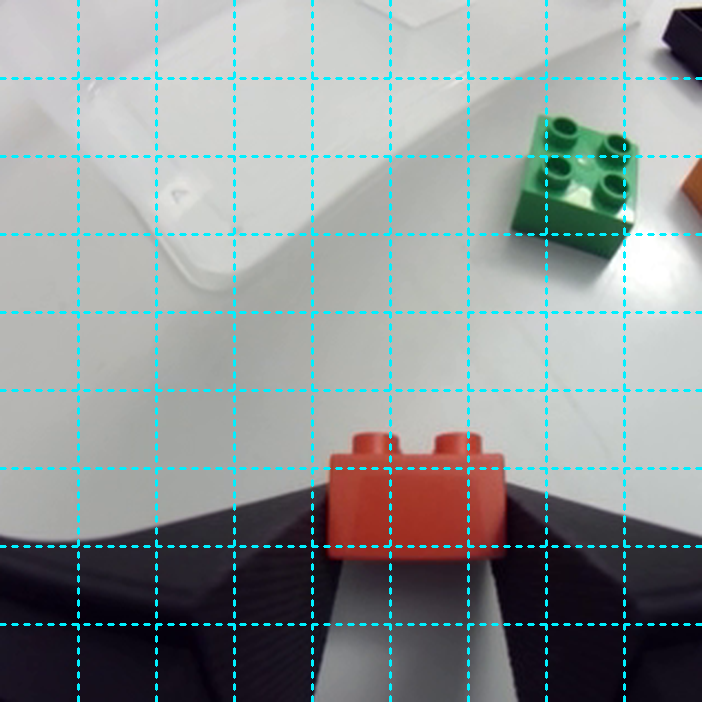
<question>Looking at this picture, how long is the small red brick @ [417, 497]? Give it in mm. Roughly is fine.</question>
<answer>31 mm</answer>
